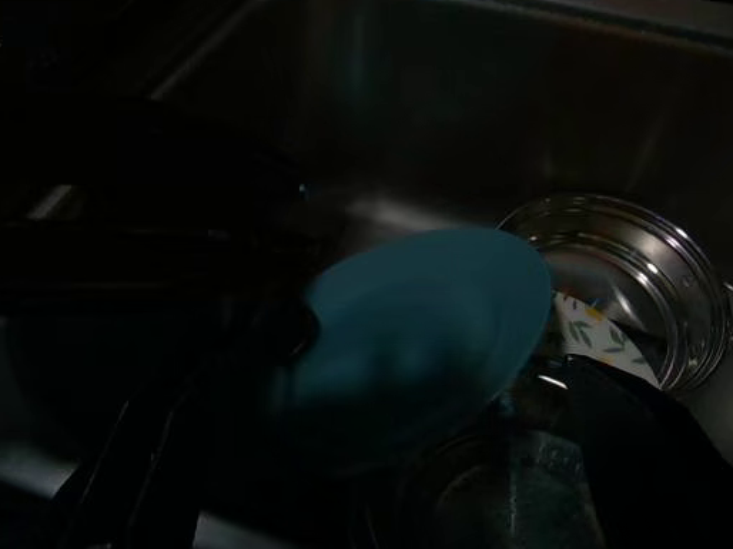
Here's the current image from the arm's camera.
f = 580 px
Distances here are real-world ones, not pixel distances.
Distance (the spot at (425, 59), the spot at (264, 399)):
10.2 inches.
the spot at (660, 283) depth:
17.0 inches.
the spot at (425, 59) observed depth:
16.2 inches.
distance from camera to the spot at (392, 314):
13.3 inches.
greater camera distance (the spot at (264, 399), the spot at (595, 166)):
The spot at (595, 166).
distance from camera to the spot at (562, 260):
17.6 inches.
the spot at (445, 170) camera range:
18.6 inches.
